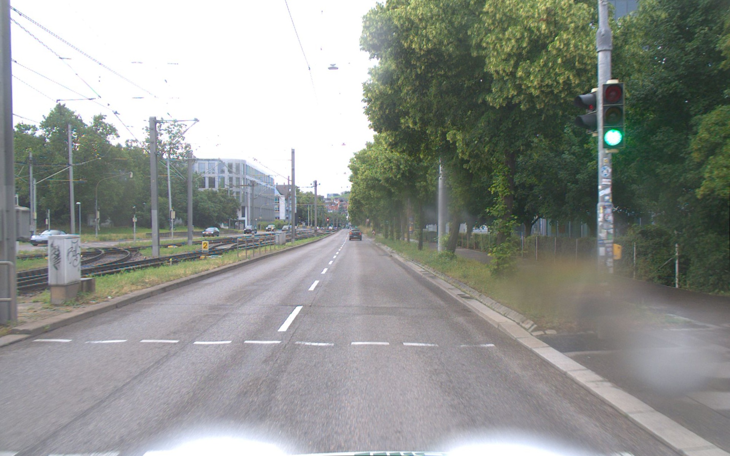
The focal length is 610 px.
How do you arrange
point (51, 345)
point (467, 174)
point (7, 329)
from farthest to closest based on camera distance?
1. point (467, 174)
2. point (7, 329)
3. point (51, 345)

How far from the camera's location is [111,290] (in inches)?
484

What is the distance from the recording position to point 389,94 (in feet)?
56.2

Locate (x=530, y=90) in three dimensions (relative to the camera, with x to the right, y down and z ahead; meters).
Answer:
(3.17, -2.54, 12.20)

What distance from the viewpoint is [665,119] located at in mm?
15239

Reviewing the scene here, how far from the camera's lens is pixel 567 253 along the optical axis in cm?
2517

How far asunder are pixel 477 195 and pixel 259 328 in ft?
96.2

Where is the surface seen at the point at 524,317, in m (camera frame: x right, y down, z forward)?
(2.44, 1.41, 9.75)

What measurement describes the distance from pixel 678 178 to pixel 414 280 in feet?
25.3

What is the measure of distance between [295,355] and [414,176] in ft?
102

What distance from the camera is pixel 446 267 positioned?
20.9 metres

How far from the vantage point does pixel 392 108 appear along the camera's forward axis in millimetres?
17156

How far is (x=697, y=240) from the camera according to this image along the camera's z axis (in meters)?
14.5

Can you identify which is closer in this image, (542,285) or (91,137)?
(542,285)

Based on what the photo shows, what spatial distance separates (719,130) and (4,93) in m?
11.8

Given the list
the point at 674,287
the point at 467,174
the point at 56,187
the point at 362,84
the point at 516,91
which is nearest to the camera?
the point at 516,91

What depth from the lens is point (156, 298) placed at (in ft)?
42.2

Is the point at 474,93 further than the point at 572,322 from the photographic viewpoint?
Yes

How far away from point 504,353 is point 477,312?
406cm

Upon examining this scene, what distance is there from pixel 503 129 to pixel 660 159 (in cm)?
393

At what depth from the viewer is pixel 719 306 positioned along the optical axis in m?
11.1

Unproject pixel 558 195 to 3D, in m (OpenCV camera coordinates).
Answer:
(8.23, -1.21, 26.91)
